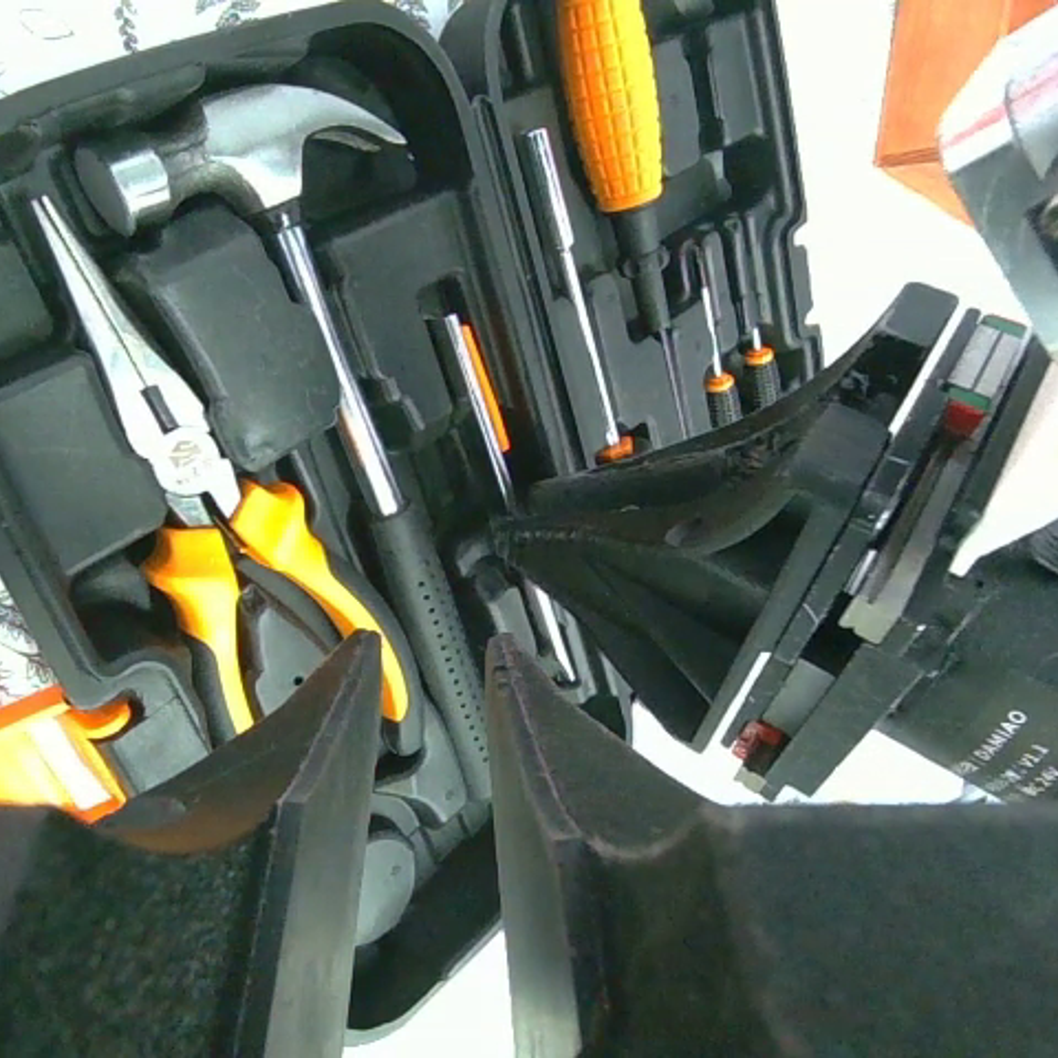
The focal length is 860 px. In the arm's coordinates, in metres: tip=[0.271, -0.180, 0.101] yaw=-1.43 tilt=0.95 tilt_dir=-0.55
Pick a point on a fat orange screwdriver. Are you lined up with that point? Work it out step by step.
Fat orange screwdriver: pixel (605, 45)
Spot straight below the gripper: (244, 578)
Offset right in the picture ~ 0.108 m
Offset up in the picture ~ 0.134 m
Picture right, in the arm's axes = (cos(yaw), sin(yaw)) = (cos(-1.43), sin(-1.43)) = (0.140, -0.990)
Picture up, in the arm's axes = (-sin(yaw), cos(yaw)) = (0.990, 0.140)
Move = offset right * picture right + offset up * picture up = 0.108 * (0.140, -0.990) + 0.134 * (0.990, 0.140) = (0.148, -0.088) m
Target = tip + move = (0.271, -0.180) + (0.148, -0.088) = (0.419, -0.268) m
Length of the move = sqrt(0.148**2 + (-0.088)**2) = 0.172 m
Lined up (within 0.02 m)? 0.172 >= 0.02, so no
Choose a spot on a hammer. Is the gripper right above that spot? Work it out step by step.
Hammer: pixel (236, 144)
Spot straight below the gripper: (244, 578)
Offset right in the picture ~ 0.000 m
Offset up in the picture ~ 0.092 m
Picture right, in the arm's axes = (cos(yaw), sin(yaw)) = (cos(-1.43), sin(-1.43)) = (0.140, -0.990)
Picture up, in the arm's axes = (-sin(yaw), cos(yaw)) = (0.990, 0.140)
Move = offset right * picture right + offset up * picture up = 0.000 * (0.140, -0.990) + 0.092 * (0.990, 0.140) = (0.091, 0.013) m
Target = tip + move = (0.271, -0.180) + (0.091, 0.013) = (0.362, -0.167) m
Length of the move = sqrt(0.091**2 + 0.013**2) = 0.092 m
Lined up (within 0.02 m)? 0.092 >= 0.02, so no
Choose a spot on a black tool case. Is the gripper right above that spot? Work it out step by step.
Black tool case: pixel (424, 232)
Spot straight below the gripper: (244, 578)
Offset right in the picture ~ 0.048 m
Offset up in the picture ~ 0.080 m
Picture right, in the arm's axes = (cos(yaw), sin(yaw)) = (cos(-1.43), sin(-1.43)) = (0.140, -0.990)
Picture up, in the arm's axes = (-sin(yaw), cos(yaw)) = (0.990, 0.140)
Move = offset right * picture right + offset up * picture up = 0.048 * (0.140, -0.990) + 0.080 * (0.990, 0.140) = (0.086, -0.036) m
Target = tip + move = (0.271, -0.180) + (0.086, -0.036) = (0.357, -0.216) m
Length of the move = sqrt(0.086**2 + (-0.036)**2) = 0.093 m
Lined up (within 0.02 m)? 0.093 >= 0.02, so no
